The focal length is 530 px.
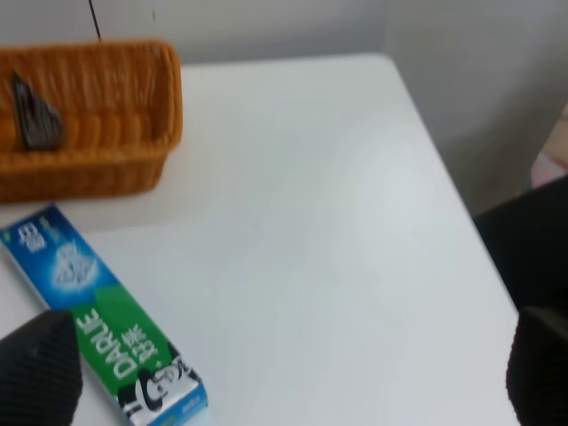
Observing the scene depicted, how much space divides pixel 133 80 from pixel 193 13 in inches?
5.60

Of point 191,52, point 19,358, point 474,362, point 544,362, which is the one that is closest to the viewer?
point 19,358

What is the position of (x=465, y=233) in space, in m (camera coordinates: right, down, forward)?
(0.186, 0.017, 0.548)

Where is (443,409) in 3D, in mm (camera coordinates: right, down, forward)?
(128, 154, 430)

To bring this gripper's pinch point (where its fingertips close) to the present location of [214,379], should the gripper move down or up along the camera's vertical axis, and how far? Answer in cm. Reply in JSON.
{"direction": "down", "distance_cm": 10.2}

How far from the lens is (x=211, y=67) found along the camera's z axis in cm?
71.8

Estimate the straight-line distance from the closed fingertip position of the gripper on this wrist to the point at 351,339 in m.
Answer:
0.360

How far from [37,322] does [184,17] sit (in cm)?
65.7

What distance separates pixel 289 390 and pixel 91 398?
0.514 ft

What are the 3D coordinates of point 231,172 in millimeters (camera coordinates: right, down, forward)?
(-57, -49, 594)

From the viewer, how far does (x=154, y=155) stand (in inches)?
19.25

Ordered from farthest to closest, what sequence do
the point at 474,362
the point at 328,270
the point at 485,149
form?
the point at 485,149
the point at 328,270
the point at 474,362

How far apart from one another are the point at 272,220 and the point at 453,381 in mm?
227

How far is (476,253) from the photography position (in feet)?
1.747

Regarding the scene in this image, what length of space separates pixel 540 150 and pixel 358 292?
0.720 m

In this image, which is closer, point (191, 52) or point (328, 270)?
point (328, 270)

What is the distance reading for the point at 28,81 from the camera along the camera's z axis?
599mm

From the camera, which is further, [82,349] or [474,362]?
[474,362]

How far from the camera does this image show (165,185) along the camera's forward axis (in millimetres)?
577

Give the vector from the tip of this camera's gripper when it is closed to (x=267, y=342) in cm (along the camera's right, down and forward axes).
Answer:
(-1.8, 7.8, 34.4)

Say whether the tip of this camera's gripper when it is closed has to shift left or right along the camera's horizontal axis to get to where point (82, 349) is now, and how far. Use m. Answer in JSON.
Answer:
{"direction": "left", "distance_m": 0.157}

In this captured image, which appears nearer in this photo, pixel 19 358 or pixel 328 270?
pixel 19 358

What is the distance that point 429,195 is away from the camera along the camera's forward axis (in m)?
0.581

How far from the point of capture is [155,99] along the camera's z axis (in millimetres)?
610

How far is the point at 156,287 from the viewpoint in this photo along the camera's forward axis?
49.5cm

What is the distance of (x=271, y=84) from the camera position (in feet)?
2.288

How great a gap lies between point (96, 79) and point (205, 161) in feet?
0.508
